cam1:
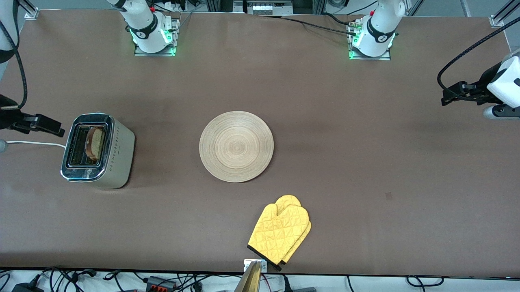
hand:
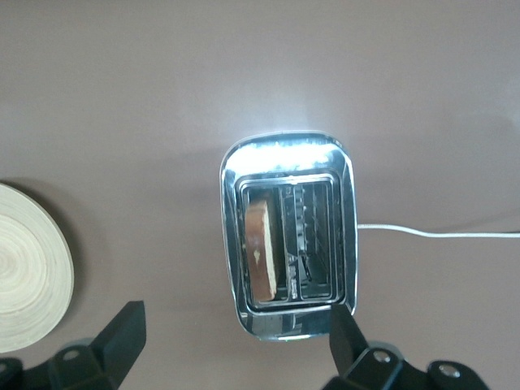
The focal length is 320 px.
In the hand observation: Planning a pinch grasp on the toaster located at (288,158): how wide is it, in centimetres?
15.6cm

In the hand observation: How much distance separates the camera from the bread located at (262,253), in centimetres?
31.9cm

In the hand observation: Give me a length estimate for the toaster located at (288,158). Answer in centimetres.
25.1cm

